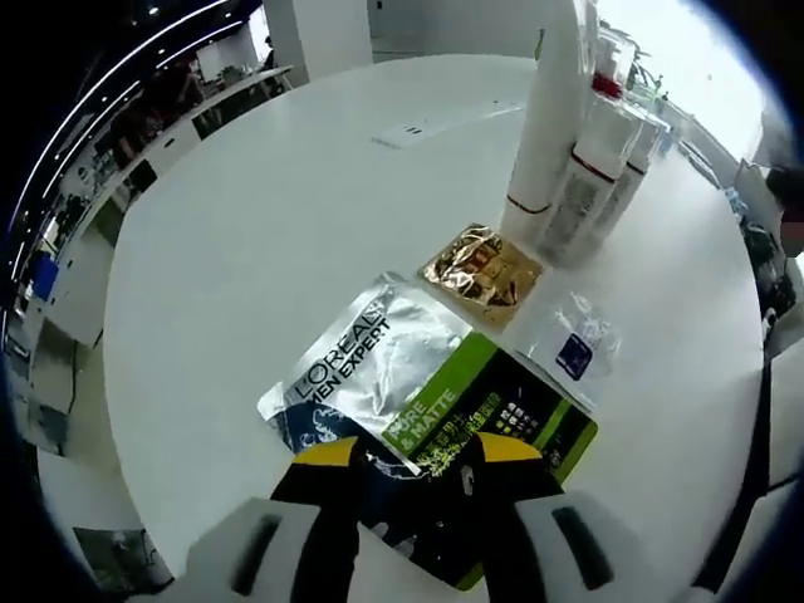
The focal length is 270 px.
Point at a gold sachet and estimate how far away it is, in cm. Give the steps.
Pixel: (481, 270)
Edge pixels: (447, 246), (522, 300)
Apparent size = √((522 − 447)² + (300 − 246)²) = 92 px
Real size ≈ 6.1 cm
Depth = focal length × real size / apparent size = 270 × 6.1 / 92 = 17.9 cm
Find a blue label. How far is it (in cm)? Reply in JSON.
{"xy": [573, 352], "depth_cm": 14.2}
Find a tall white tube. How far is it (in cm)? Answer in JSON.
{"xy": [543, 119], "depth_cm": 9.1}
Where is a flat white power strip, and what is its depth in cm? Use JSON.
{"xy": [410, 130], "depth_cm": 26.5}
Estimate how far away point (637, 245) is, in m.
0.181
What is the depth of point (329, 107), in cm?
33.7
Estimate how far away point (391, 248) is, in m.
0.181
